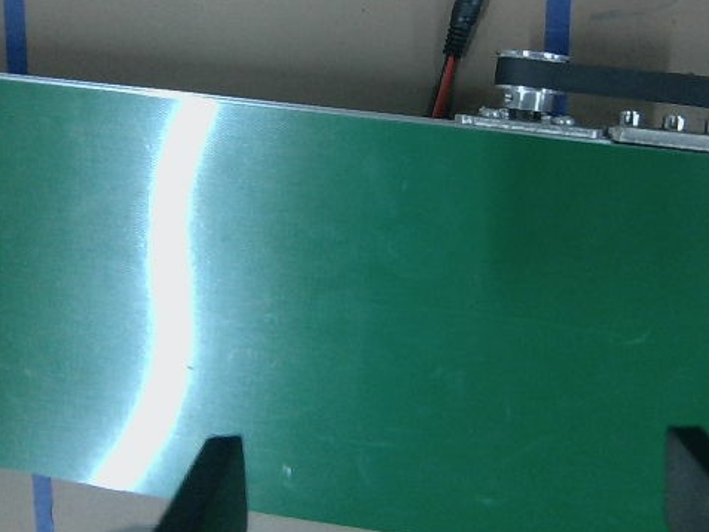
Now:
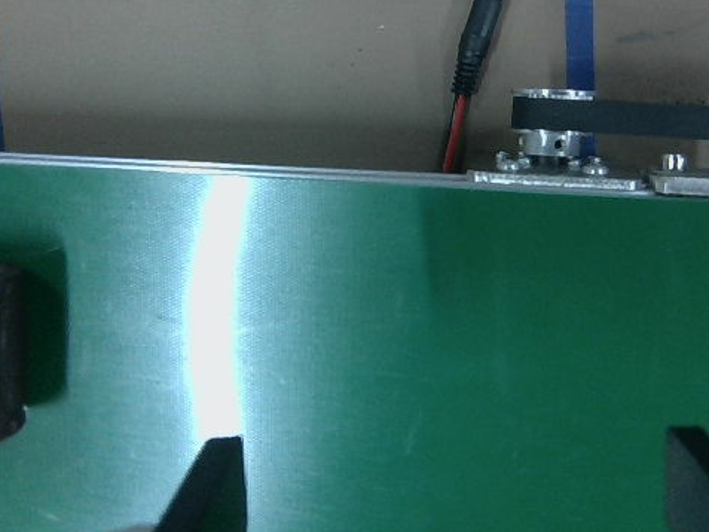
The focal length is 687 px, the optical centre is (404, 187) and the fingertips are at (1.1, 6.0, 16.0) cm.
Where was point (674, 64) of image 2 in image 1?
[638, 41]
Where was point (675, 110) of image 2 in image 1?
[638, 74]
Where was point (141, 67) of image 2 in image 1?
[161, 12]
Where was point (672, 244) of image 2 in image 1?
[624, 185]
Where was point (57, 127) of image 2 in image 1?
[78, 62]
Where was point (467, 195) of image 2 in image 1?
[454, 133]
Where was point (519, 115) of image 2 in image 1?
[502, 72]
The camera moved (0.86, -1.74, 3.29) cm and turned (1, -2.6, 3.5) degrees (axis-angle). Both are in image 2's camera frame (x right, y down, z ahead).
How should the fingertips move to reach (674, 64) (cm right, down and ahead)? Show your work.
Match in image 1: (638, 41)
Lens distortion: small
Corrected for the turn = (638, 41) rotated by (-1, 2.6, -3.5) degrees = (663, 36)
Disparity in y = 36 - 64 = -28 px
Pixels from centre = 36 - 187 = -151 px
Depth = (focal length × move down - pixels from centre × move ahead) / disparity = (687 × (-1.74) - (-151) × 3.29) / (-28) = (-1195.38 - (-496.79)) / (-28) = -698.59 / (-28) = 24.9 cm
Right of the camera = (x - centre x) × depth / focal length = (674 - 404) × 24.9 / 687 = 9.8 cm
Down from the camera = (y - centre y) × depth / focal length = (64 - 187) × 24.9 / 687 = -4.5 cm
From the fingertips = (right, down, depth) - fingertips = (9.8, -4.5, 24.9) - (1.1, 6.0, 16.0) = (8.7, -10.5, 8.9) cm
Between the fingers? no
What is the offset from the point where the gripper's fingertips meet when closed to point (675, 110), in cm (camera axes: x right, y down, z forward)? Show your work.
Match in image 1: (638, 74)
Lens distortion: small
Corrected for the turn = (638, 74) rotated by (-1, 2.6, -3.5) degrees = (665, 69)
Disparity in y = 69 - 110 = -41 px
Pixels from centre = 69 - 187 = -118 px
Depth = (focal length × move down - pixels from centre × move ahead) / disparity = (687 × (-1.74) - (-118) × 3.29) / (-41) = (-1195.38 - (-388.22)) / (-41) = -807.16 / (-41) = 19.7 cm
Right of the camera = (x - centre x) × depth / focal length = (675 - 404) × 19.7 / 687 = 7.8 cm
Down from the camera = (y - centre y) × depth / focal length = (110 - 187) × 19.7 / 687 = -2.2 cm
From the fingertips = (right, down, depth) - fingertips = (7.8, -2.2, 19.7) - (1.1, 6.0, 16.0) = (6.7, -8.2, 3.7) cm
Between the fingers? no
